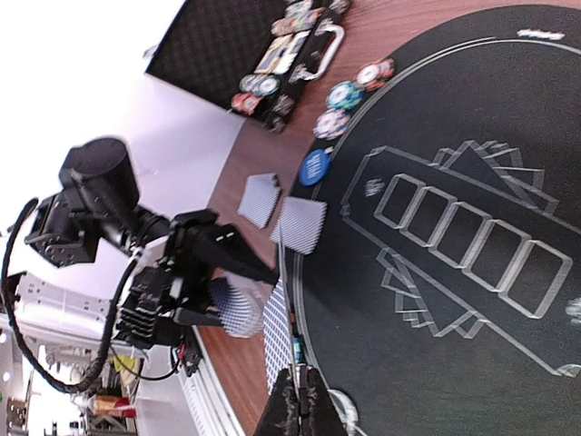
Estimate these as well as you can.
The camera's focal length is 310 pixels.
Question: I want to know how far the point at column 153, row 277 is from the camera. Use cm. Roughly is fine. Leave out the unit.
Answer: 21

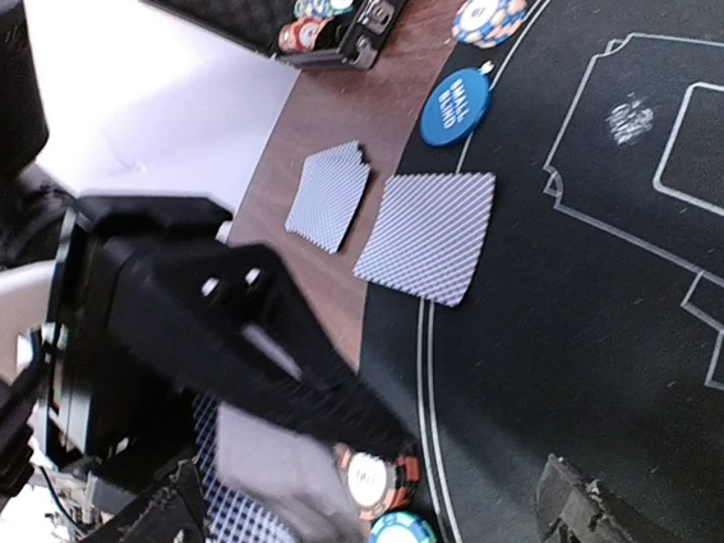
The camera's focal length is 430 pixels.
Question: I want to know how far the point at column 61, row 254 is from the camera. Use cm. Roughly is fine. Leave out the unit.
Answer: 10

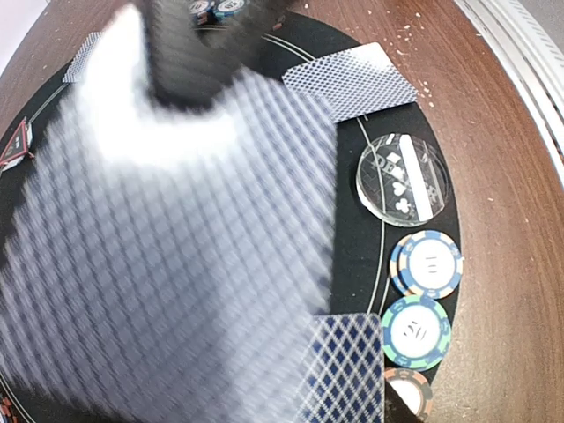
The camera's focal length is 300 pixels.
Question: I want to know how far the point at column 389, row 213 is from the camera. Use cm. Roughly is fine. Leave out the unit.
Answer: 17

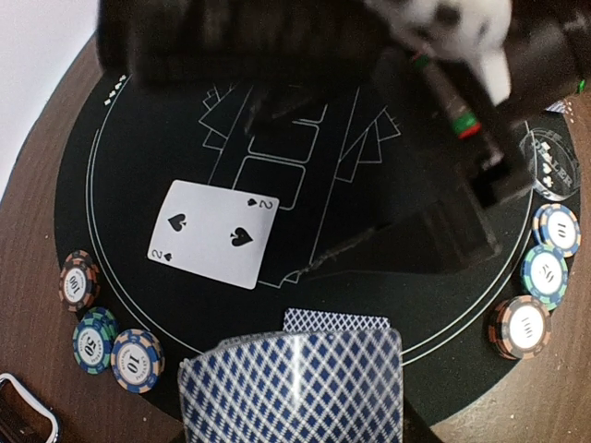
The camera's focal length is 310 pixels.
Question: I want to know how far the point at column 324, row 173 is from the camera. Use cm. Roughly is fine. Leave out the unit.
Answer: 21

